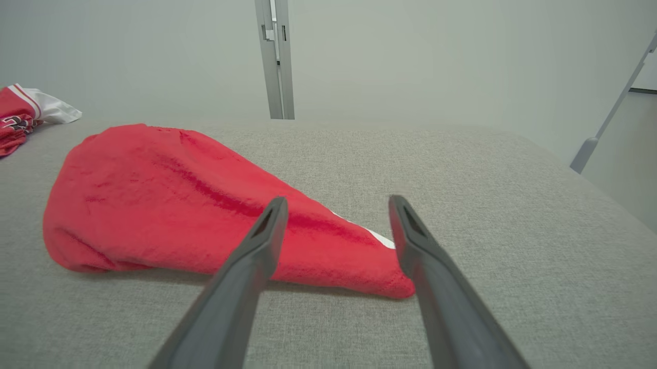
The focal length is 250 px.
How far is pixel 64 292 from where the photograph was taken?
7.37 inches

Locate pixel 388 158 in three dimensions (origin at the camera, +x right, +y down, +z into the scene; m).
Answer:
(0.081, -0.033, 0.343)

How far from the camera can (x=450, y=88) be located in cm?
70.8

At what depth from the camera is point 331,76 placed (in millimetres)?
708

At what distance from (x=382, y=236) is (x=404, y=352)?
0.303ft

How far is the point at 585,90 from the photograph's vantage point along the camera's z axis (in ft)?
2.236

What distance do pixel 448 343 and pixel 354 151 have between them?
1.022ft

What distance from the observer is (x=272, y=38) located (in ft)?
2.168

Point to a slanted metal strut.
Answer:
(618,102)

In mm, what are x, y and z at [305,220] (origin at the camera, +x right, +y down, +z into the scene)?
(-19, 32, 211)

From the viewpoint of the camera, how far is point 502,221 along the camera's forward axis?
0.254 metres

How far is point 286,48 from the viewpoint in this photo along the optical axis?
673mm

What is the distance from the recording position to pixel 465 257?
0.713 feet

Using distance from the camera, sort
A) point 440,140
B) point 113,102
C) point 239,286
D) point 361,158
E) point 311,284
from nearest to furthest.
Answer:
1. point 239,286
2. point 311,284
3. point 361,158
4. point 440,140
5. point 113,102

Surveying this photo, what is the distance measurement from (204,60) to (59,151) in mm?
457

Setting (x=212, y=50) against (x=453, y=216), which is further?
(x=212, y=50)

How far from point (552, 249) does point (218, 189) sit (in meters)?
0.304
